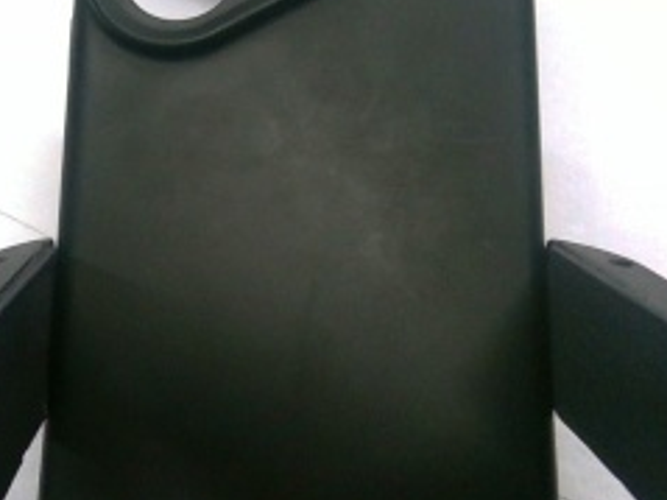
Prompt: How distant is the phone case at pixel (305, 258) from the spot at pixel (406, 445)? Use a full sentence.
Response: As the crow flies, the spot at pixel (406, 445) to the phone case at pixel (305, 258) is 28 mm.

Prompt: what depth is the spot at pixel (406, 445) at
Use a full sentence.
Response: The camera is separated from the spot at pixel (406, 445) by 82 mm.

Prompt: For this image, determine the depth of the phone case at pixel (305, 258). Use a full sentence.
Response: From the viewpoint of this photo, the phone case at pixel (305, 258) is 83 mm away.

